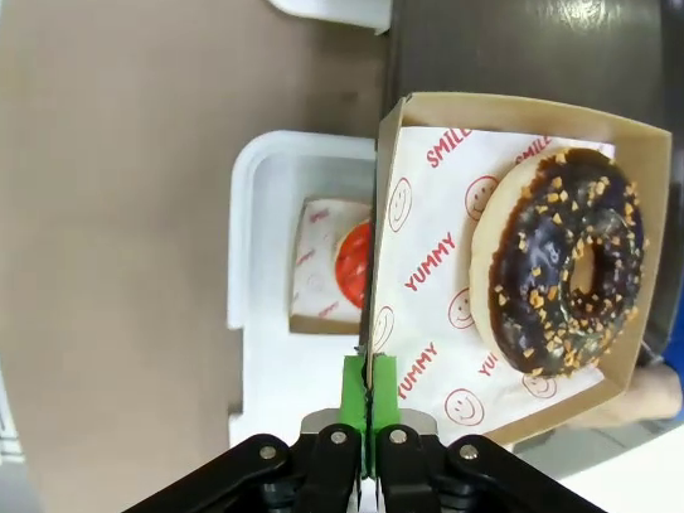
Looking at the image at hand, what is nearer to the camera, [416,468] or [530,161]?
[416,468]

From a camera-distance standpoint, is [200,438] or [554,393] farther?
[200,438]

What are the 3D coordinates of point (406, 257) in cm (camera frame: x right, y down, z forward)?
(2.1, 0.0, 14.8)

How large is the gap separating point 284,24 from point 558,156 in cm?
33.0

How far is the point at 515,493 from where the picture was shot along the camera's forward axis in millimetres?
81

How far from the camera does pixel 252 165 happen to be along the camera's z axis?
0.39 m

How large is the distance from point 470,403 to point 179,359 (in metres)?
0.34

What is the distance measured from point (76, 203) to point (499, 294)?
1.236 ft

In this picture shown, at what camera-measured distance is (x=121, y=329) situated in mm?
407

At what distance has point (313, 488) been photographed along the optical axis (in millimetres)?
84

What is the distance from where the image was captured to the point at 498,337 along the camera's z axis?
0.478 ft

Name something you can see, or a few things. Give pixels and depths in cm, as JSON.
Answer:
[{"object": "chocolate nut-sprinkled donut", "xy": [522, 277], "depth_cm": 13.6}, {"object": "brown cardboard box", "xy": [522, 107], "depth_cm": 13.5}]

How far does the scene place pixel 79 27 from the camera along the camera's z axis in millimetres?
328

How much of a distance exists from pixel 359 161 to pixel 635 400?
31.6 centimetres

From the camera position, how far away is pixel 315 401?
1.571 feet

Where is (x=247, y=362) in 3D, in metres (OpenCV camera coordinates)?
(-0.093, 0.103, 0.432)

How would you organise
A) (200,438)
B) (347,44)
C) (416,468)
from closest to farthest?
(416,468), (347,44), (200,438)

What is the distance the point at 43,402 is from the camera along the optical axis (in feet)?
1.30
